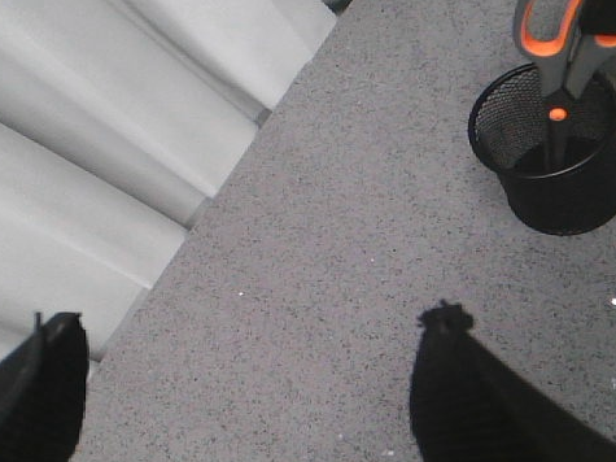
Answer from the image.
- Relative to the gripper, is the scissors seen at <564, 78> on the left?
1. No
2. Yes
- 1. No
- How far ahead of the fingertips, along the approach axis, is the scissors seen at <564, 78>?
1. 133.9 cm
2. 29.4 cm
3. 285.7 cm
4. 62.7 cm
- 2. 29.4 cm
